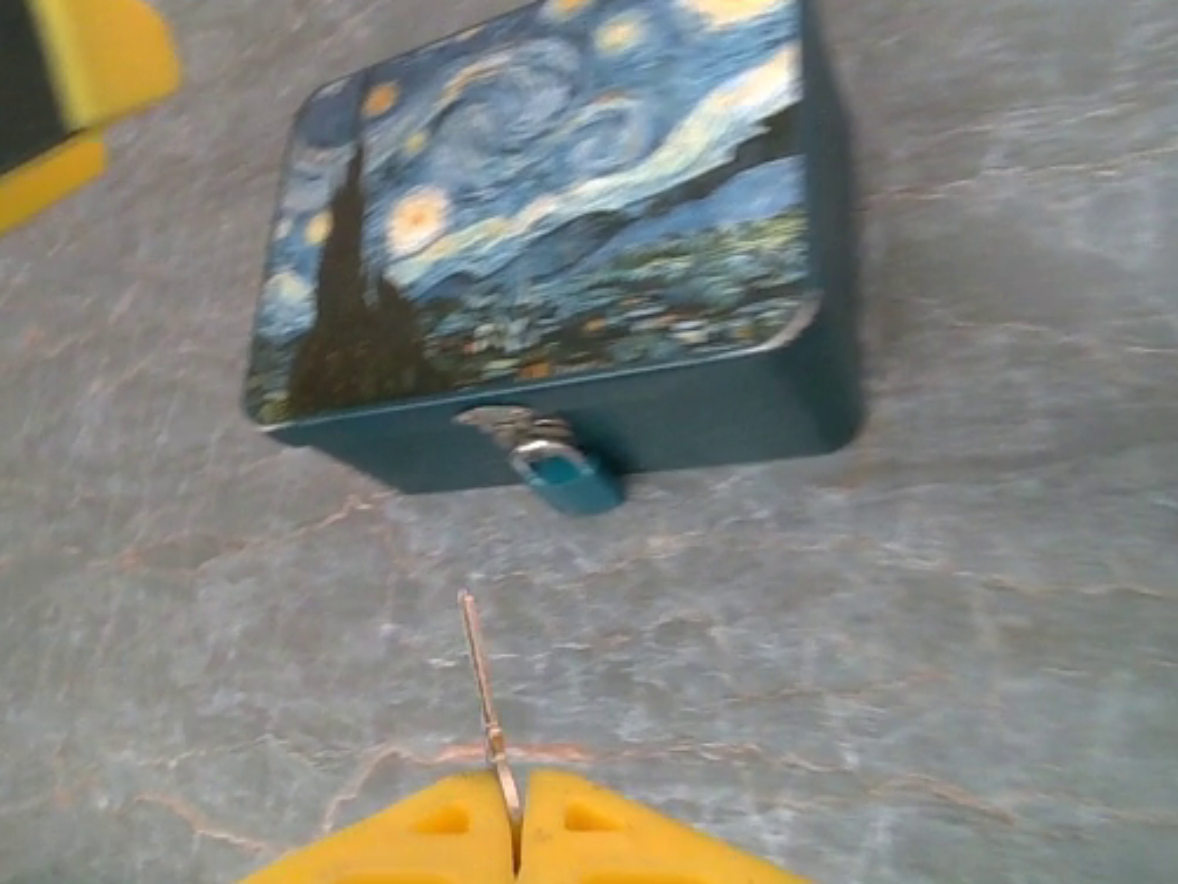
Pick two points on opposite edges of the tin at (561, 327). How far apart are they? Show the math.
True size ≈ 15.2 cm
Endpoints: (484, 22), (606, 502)
Apparent size = sqrt((606 - 484)^2 + (502 - 22)^2) = 495 px
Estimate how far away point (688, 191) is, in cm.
22.5
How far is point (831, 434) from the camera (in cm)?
25.3
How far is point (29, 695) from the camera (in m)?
0.41
